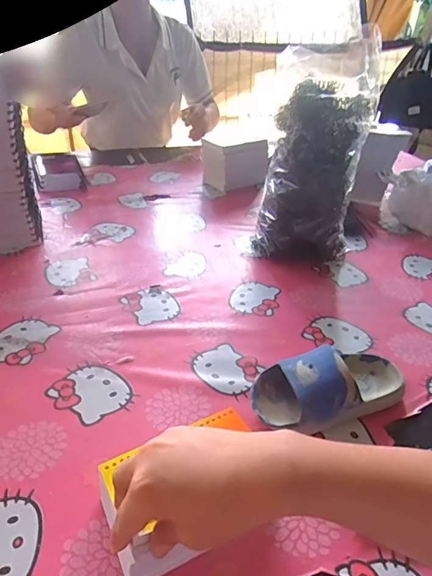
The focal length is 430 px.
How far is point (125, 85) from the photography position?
1.233 metres

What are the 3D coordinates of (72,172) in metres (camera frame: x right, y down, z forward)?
(-0.313, -0.252, 0.927)

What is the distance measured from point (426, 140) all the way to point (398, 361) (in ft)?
6.084

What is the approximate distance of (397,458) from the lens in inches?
10.35

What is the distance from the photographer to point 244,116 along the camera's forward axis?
1931 mm

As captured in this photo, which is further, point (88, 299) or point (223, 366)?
point (88, 299)

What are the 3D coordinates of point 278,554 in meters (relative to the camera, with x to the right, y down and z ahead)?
(0.050, 0.213, 0.340)

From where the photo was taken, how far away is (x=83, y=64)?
1.199 m

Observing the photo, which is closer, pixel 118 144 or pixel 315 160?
pixel 315 160

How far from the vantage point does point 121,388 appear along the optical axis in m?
0.475

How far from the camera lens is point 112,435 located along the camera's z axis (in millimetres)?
424

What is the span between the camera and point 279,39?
5.870ft

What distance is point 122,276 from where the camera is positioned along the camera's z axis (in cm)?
66.3

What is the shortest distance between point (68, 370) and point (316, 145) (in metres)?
0.455

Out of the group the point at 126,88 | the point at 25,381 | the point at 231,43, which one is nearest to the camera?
the point at 25,381

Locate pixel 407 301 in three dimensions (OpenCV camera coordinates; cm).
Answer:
(29.3, 2.1, 65.0)

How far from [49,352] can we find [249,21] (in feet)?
5.617

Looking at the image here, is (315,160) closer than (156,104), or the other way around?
(315,160)

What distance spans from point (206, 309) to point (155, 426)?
20.6 cm

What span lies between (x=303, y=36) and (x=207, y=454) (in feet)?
6.466

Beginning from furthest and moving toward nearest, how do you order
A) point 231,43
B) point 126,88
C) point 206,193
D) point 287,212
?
1. point 231,43
2. point 126,88
3. point 206,193
4. point 287,212

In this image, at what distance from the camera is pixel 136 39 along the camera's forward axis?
3.828 feet

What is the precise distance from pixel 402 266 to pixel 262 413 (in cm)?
43.2
